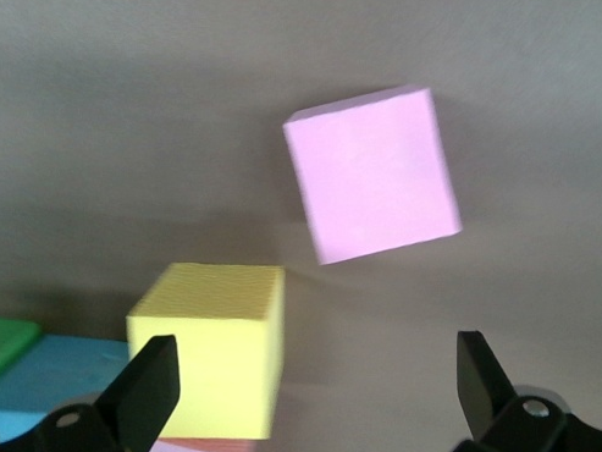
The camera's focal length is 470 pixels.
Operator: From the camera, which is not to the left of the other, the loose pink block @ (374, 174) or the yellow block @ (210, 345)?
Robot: The loose pink block
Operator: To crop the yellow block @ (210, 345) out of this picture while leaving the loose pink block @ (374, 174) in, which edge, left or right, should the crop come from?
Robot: Left
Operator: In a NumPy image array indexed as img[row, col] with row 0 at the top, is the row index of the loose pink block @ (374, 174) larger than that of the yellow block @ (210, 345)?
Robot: No
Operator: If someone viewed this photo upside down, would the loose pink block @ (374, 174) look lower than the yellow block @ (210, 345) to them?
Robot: Yes
